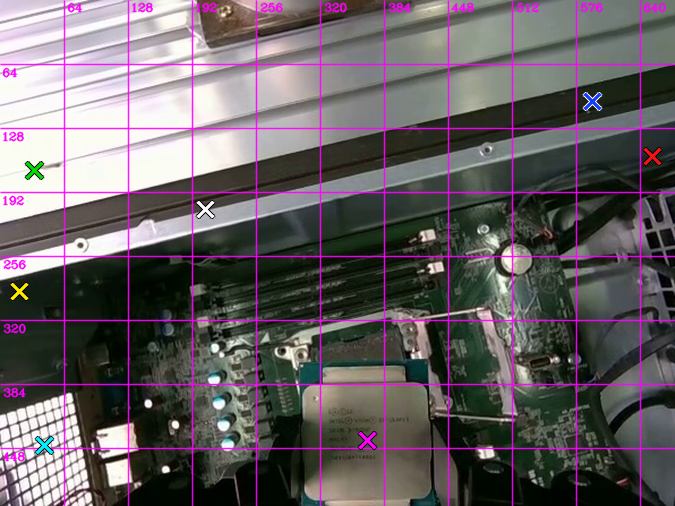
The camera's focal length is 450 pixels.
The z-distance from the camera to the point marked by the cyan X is 0.224 m.
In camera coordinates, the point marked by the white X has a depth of 0.147 m.
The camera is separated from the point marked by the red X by 0.268 m.
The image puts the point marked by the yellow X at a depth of 0.188 m.
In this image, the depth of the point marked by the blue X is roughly 0.147 m.
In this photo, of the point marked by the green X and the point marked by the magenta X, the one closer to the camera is the point marked by the magenta X.
